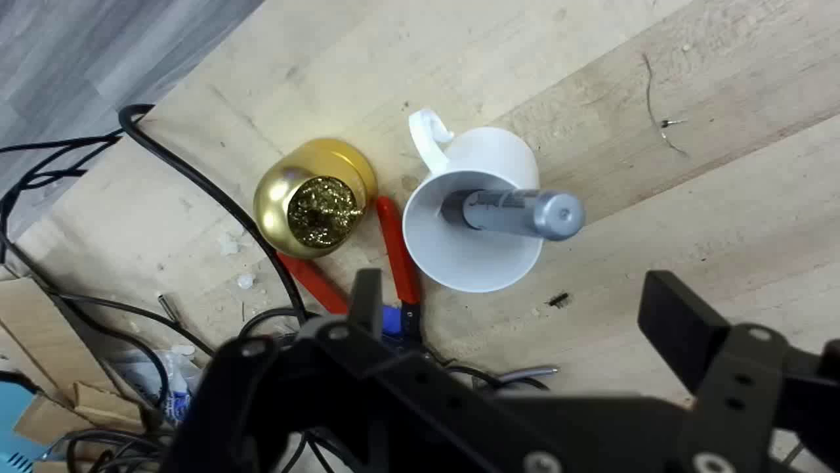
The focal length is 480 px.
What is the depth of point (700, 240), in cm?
31.4
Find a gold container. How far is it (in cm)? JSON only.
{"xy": [316, 188], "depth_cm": 28.7}
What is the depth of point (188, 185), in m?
0.37
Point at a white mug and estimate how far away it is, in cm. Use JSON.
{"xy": [476, 261], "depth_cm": 26.3}
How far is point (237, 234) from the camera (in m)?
0.38
